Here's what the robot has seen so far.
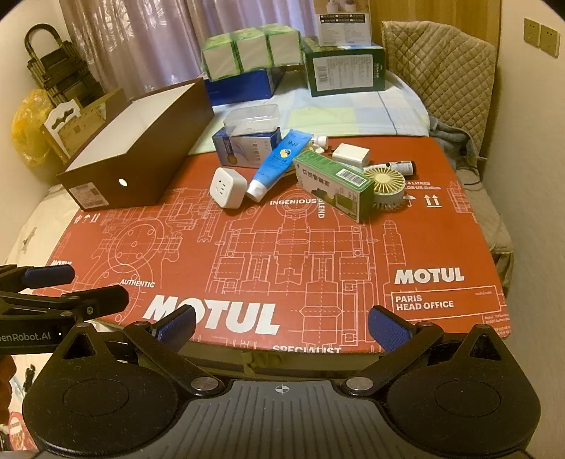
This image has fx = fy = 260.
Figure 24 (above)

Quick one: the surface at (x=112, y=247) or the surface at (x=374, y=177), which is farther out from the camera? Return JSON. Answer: {"estimate": "surface at (x=112, y=247)"}
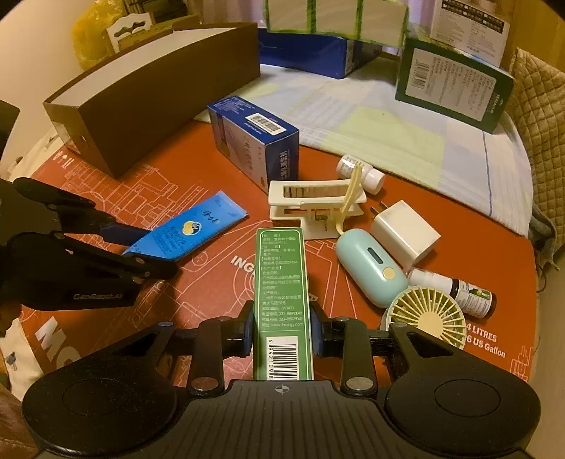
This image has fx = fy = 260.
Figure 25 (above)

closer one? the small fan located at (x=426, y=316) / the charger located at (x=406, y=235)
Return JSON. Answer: {"estimate": "small fan"}
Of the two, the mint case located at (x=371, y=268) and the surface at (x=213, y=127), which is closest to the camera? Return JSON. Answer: {"estimate": "mint case located at (x=371, y=268)"}
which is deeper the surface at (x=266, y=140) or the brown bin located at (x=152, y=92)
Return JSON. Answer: {"estimate": "brown bin located at (x=152, y=92)"}
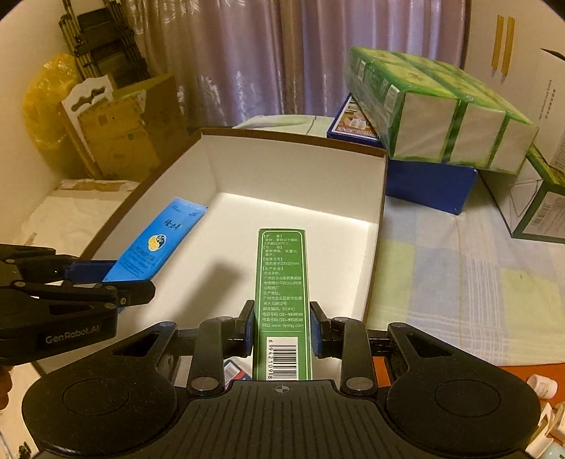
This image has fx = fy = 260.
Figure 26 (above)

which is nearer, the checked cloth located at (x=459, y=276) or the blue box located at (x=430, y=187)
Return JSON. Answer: {"estimate": "checked cloth"}
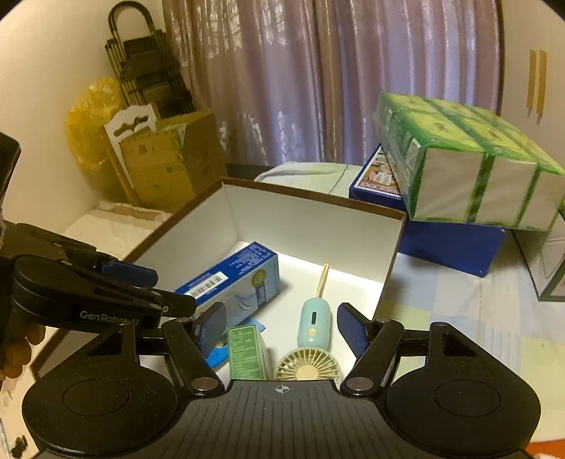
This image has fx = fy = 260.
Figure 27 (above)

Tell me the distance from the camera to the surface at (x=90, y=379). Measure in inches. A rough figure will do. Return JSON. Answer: {"estimate_in": 2}
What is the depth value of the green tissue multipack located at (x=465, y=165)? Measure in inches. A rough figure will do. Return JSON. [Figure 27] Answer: {"estimate_in": 9}
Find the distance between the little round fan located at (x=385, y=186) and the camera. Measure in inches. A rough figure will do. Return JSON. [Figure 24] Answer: {"estimate_in": 13}
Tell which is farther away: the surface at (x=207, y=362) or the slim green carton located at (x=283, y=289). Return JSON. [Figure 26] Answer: {"estimate": "slim green carton located at (x=283, y=289)"}
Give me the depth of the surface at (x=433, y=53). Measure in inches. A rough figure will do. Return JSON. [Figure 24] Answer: {"estimate_in": 23}
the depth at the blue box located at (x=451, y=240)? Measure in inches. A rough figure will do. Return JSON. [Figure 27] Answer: {"estimate_in": 12}
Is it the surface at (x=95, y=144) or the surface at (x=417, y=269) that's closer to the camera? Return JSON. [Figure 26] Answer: {"estimate": "surface at (x=417, y=269)"}
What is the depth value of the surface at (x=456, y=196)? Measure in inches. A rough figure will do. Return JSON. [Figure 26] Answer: {"estimate_in": 13}
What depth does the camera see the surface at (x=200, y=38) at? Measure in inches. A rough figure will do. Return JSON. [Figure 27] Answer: {"estimate_in": 48}
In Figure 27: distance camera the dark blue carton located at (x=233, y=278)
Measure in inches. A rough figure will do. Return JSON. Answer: {"estimate_in": 11}
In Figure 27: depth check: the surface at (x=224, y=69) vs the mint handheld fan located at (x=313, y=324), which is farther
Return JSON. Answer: {"estimate": "surface at (x=224, y=69)"}
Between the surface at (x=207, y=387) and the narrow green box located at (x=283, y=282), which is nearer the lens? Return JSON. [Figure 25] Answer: {"estimate": "surface at (x=207, y=387)"}
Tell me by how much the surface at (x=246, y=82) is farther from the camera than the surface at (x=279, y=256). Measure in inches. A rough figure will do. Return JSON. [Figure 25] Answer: {"estimate_in": 12}
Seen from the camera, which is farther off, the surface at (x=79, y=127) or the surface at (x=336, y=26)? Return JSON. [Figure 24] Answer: {"estimate": "surface at (x=79, y=127)"}
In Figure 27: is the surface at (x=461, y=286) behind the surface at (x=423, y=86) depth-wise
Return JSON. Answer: {"estimate": false}
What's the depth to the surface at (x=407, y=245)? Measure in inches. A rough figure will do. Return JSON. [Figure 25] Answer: {"estimate_in": 8}
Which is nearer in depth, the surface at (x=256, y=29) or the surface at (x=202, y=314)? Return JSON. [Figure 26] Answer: {"estimate": "surface at (x=202, y=314)"}
